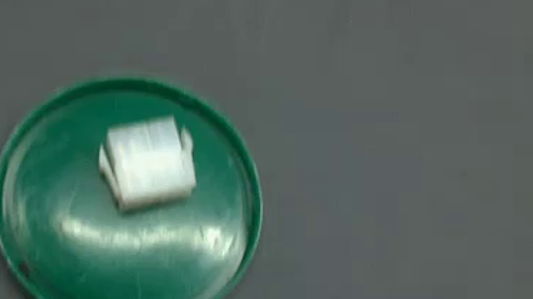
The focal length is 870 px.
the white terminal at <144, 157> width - 3.1 centimetres
